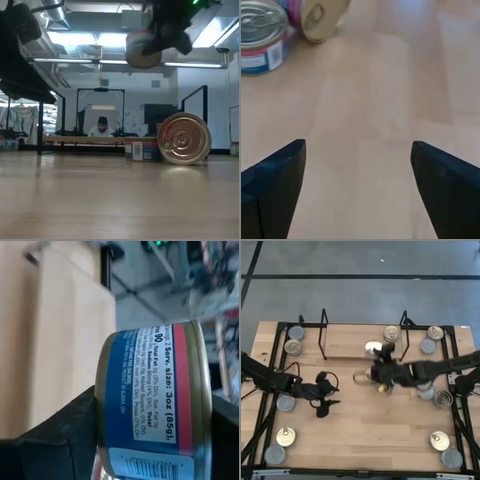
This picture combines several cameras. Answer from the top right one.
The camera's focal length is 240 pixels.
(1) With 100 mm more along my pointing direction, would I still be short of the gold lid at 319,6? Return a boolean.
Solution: True
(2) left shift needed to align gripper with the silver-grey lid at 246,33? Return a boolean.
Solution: True
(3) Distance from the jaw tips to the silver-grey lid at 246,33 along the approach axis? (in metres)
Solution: Close to 0.141 m.
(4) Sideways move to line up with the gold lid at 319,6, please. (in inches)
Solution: Just about 1.0 in to the left.
